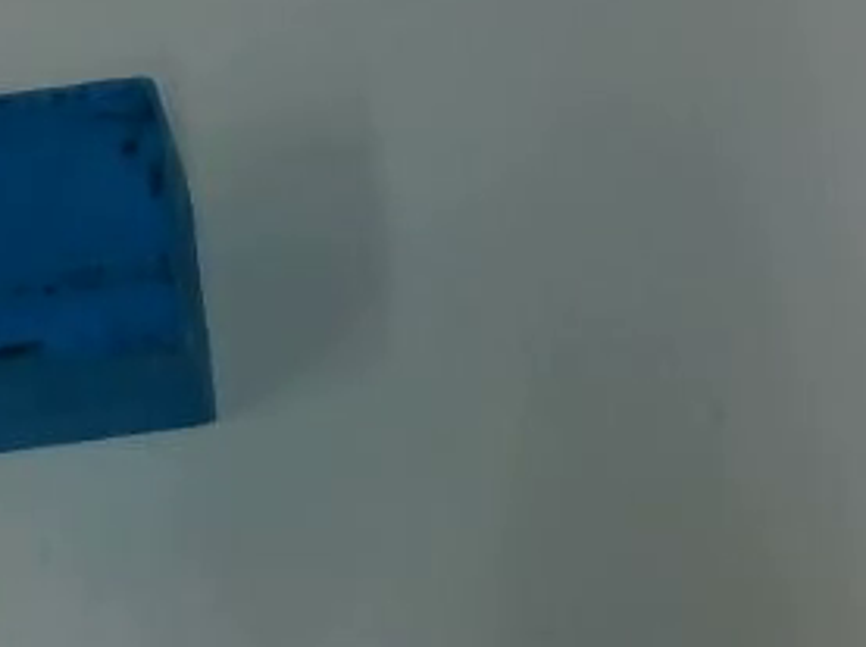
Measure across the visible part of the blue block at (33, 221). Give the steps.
Actual span ≈ 6.5 cm
Edge pixels: (17, 96), (62, 443)
Span in the image = √((62 − 17)² + (443 − 96)²) = 350 px
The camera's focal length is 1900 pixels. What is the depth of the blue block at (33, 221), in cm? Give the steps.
Depth = focal length × actual span / span in the image = 1900 × 6.5 / 350 = 35.3 cm
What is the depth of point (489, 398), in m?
0.365
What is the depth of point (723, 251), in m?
0.371
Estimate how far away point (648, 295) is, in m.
0.370
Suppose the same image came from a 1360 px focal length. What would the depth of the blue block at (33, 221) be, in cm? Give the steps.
Depth = focal length × actual span / span in the image = 1360 × 6.5 / 350 = 25.3 cm
